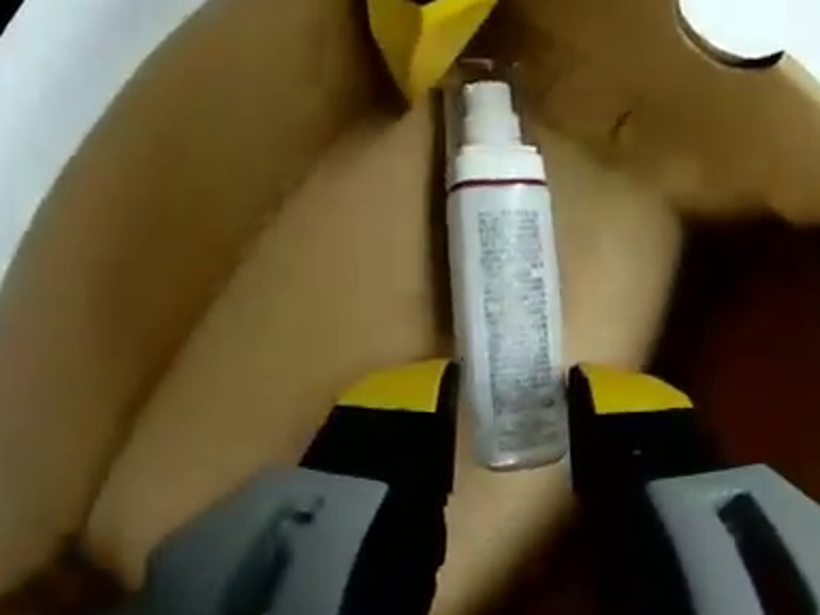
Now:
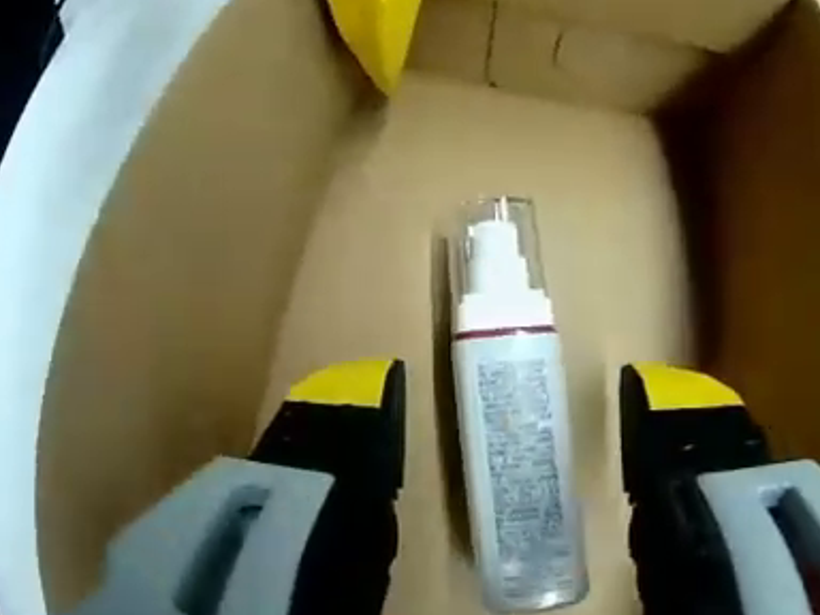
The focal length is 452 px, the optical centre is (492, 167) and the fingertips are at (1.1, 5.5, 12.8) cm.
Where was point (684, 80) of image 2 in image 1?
[735, 213]
